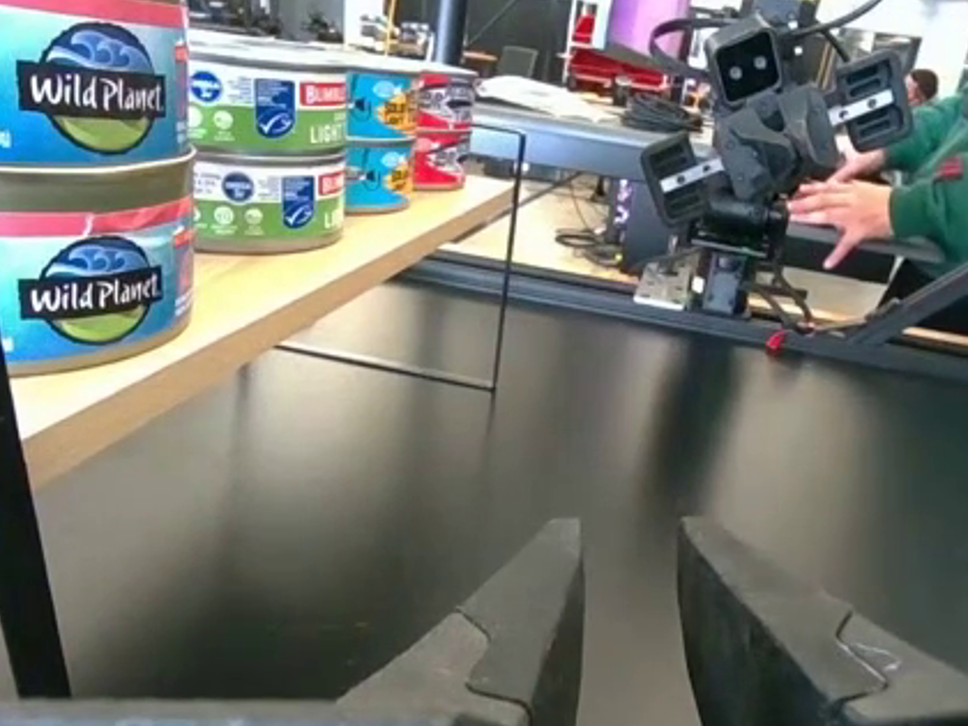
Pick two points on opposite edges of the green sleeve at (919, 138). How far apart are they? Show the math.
Actual size ≈ 10.8 cm
Opposite edges: (896, 169), (950, 98)
Apparent size = sqrt((950 - 896)^2 + (169 - 98)^2) = 89 px
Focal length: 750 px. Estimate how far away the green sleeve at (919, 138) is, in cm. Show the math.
Distance = focal length * actual size / apparent size = 750 * 10.8 / 89 = 91.0 cm
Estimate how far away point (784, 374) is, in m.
0.70
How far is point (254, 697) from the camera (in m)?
0.29
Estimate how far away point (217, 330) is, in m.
0.20
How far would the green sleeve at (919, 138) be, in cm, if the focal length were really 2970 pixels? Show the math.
Distance = focal length * actual size / apparent size = 2970 * 10.8 / 89 = 360.4 cm
